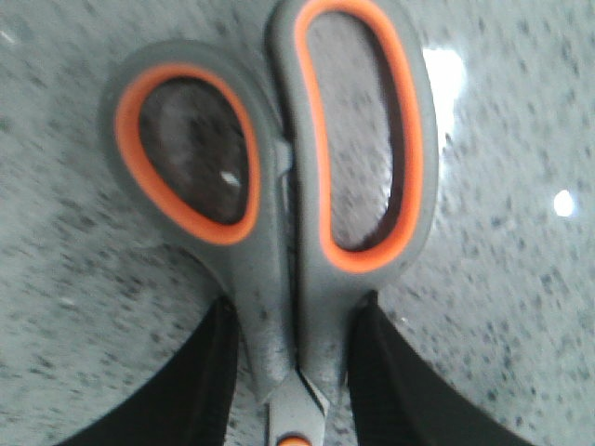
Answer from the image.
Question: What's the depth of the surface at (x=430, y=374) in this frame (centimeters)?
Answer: Approximately 8 centimeters.

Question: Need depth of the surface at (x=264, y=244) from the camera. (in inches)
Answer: Somewhere near 4 inches.

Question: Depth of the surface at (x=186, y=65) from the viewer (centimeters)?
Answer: It's 11 centimeters away.

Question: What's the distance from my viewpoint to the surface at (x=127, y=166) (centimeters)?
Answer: I'd say 11 centimeters.

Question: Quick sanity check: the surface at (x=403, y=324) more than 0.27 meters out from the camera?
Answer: no

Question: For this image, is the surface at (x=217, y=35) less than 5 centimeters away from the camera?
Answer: no

